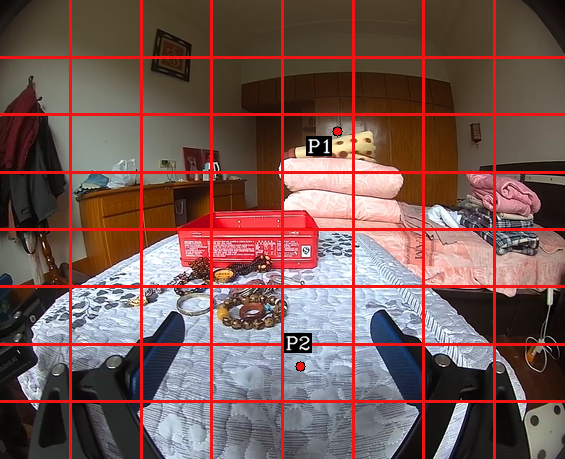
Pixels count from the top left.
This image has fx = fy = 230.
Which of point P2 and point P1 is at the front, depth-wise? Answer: Point P2.
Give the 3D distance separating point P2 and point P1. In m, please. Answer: 3.74 m.
